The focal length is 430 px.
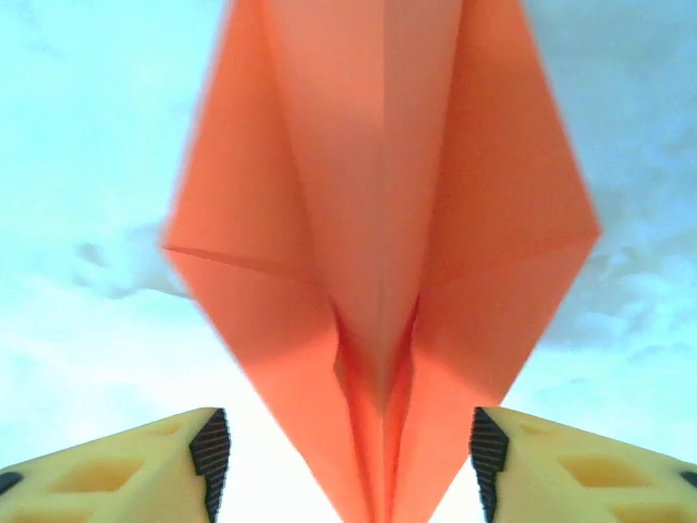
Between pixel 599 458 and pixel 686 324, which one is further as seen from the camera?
pixel 686 324

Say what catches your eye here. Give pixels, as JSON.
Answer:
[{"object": "paper plane", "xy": [381, 218]}]

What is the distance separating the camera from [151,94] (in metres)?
0.14

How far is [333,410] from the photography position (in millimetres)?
118

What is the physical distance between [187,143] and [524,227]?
0.359 feet

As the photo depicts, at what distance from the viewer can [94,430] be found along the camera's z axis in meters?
0.15

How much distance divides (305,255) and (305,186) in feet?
0.06

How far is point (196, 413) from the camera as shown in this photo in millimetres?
85

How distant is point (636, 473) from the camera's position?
0.06m

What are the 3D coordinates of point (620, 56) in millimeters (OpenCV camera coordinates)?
(85, -66, 133)

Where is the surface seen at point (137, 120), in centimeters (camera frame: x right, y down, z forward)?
(-7.2, -5.0, 14.4)

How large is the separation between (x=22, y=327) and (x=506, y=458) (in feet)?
0.54

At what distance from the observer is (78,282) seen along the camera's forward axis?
0.491ft

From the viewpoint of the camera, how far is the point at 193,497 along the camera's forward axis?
0.248 feet

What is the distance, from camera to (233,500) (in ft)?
0.50

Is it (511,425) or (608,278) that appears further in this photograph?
(608,278)

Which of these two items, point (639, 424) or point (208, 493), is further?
point (639, 424)

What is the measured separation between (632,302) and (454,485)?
8.4 centimetres
